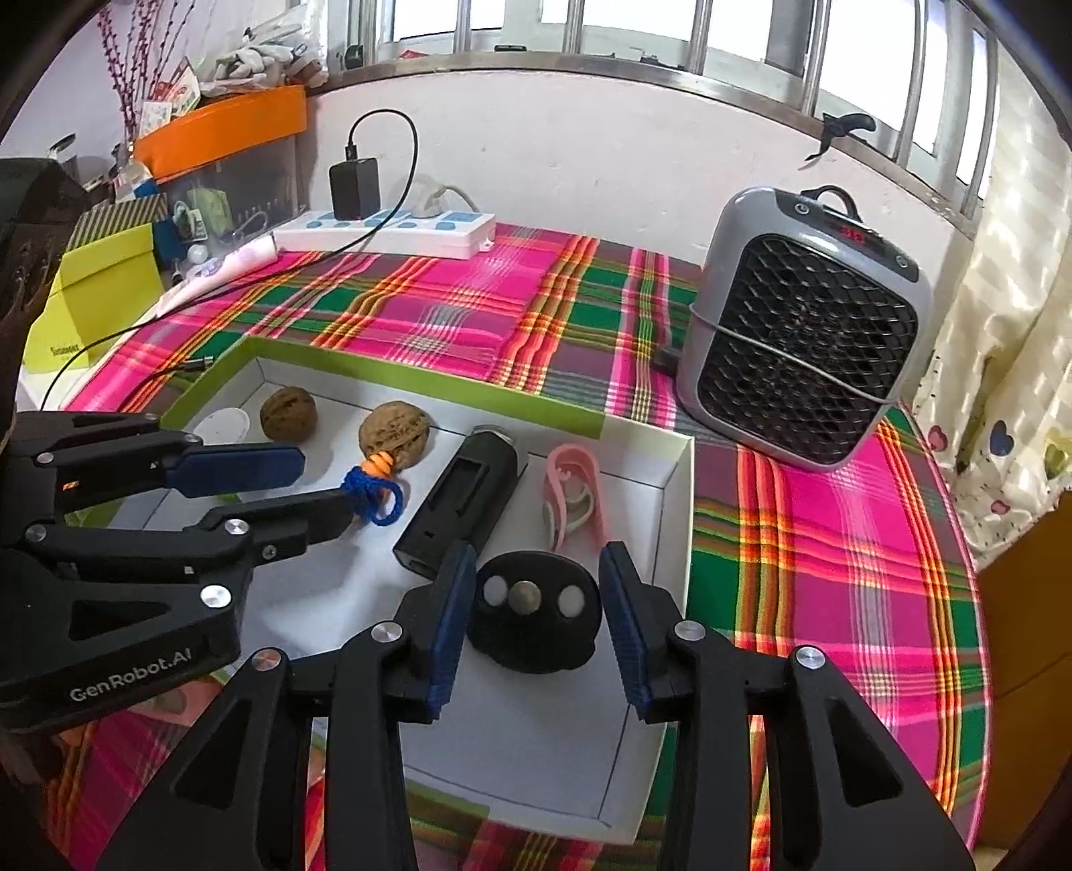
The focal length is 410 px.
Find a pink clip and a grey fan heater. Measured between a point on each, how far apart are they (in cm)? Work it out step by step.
Pink clip: at (571, 485), depth ≈ 15.9 cm
Grey fan heater: at (809, 313), depth ≈ 13.9 cm
Difference in the image plane ≈ 12.5 cm
Depth difference = 15.9 − 13.9 = 2.0 cm
Distance = √(difference in the image plane² + depth difference²) = √(12.5² + 2.0²) = 12.7 cm
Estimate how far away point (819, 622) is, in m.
0.138
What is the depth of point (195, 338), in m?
0.244
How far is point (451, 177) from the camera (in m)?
0.437
